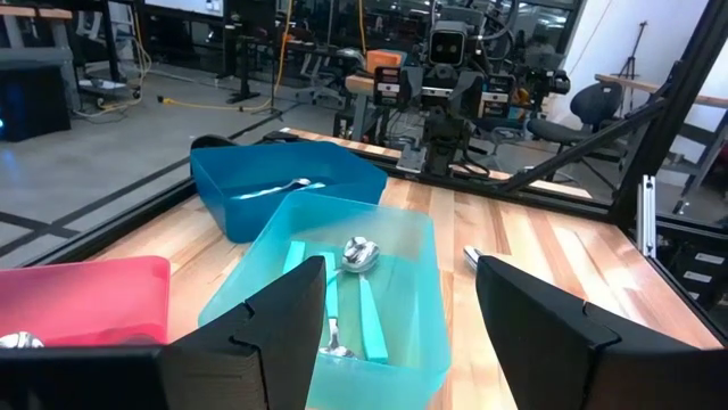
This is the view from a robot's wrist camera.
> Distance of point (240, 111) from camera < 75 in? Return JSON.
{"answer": false}
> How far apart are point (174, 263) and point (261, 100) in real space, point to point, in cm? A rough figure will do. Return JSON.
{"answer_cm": 429}
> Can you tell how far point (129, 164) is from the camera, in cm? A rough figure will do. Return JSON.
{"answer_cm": 247}
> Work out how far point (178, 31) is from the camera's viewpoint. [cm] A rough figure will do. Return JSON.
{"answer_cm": 482}
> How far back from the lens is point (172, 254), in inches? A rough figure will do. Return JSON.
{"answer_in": 17}
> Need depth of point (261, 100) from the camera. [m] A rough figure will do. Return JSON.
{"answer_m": 4.35}
